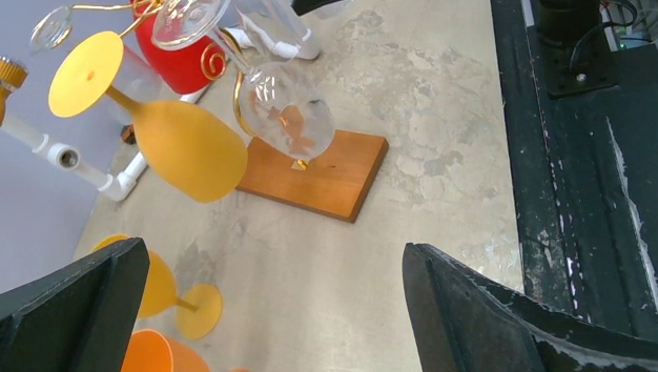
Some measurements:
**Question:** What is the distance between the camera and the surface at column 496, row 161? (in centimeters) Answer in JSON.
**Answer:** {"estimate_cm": 53.7}

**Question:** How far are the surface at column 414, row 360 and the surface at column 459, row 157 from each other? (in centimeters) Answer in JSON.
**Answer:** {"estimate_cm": 24.3}

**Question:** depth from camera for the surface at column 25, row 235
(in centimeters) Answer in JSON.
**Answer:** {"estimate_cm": 68.4}

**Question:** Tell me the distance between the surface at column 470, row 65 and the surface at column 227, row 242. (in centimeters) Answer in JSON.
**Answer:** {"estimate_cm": 41.3}

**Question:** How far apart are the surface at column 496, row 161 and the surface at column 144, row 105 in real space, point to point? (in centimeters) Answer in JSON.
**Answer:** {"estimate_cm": 38.9}

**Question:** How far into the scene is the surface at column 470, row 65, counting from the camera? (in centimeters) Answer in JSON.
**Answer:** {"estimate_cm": 62.2}

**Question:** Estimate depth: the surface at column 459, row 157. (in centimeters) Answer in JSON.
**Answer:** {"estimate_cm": 55.9}

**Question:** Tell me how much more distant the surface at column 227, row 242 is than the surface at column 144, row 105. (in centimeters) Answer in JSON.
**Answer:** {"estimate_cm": 26.5}

